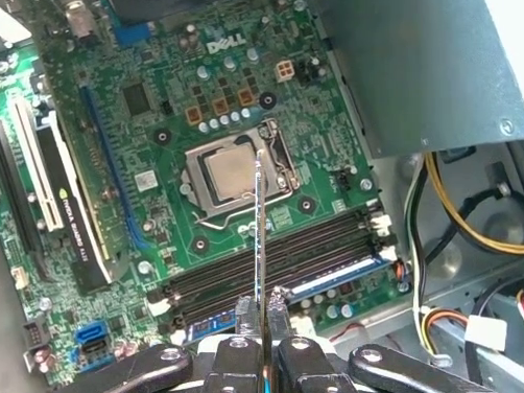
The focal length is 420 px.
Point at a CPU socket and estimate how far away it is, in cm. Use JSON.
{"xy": [219, 174], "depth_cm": 27.1}
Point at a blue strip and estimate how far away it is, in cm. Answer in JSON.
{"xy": [87, 94], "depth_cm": 26.5}
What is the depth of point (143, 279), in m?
0.268
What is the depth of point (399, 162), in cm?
29.7
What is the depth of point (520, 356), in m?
0.269
